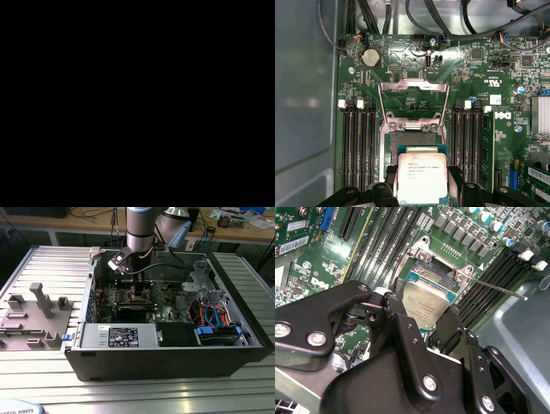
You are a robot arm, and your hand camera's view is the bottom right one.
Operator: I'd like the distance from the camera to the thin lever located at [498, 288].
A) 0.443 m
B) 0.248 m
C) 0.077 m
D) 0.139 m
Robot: D) 0.139 m
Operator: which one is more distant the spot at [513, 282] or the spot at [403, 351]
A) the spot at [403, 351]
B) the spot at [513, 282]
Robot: B) the spot at [513, 282]
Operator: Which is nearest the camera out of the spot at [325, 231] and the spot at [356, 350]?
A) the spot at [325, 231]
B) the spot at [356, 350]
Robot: A) the spot at [325, 231]
